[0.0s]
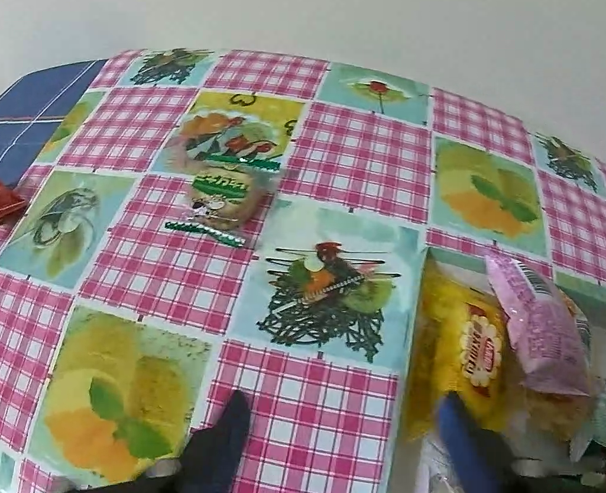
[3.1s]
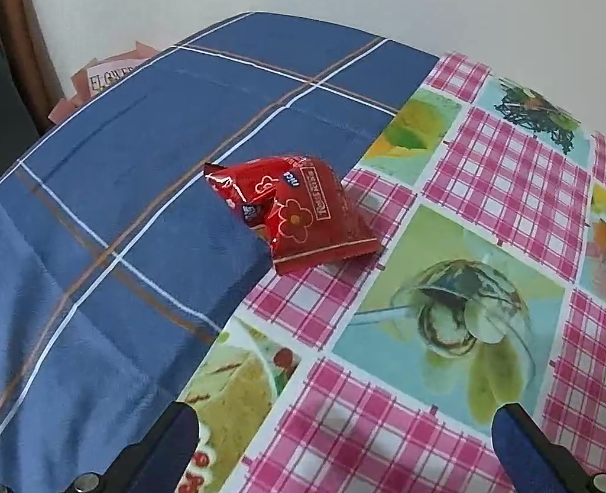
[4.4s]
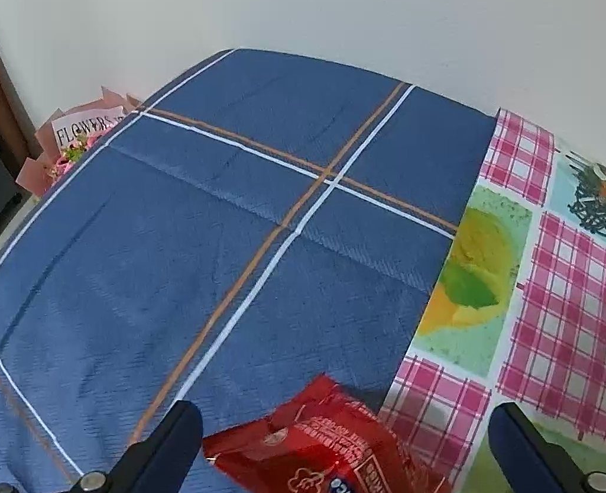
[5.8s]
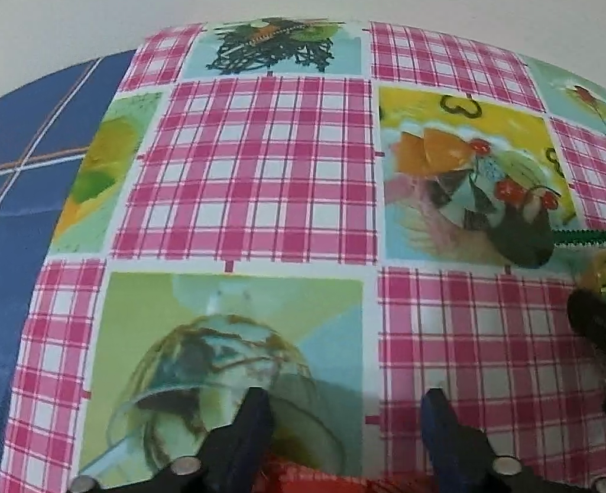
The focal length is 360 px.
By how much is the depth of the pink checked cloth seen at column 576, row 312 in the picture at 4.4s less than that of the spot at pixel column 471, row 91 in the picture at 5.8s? 4.0 cm.
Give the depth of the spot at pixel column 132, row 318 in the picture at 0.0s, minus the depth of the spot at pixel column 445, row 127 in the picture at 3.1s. -3.9 cm.
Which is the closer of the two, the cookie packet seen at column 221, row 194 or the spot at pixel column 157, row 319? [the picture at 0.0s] The spot at pixel column 157, row 319.
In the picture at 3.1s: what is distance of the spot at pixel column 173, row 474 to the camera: 8.0 cm.
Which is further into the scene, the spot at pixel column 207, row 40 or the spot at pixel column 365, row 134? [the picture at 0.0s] The spot at pixel column 207, row 40.
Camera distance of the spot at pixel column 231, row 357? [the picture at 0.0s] 21.7 cm.
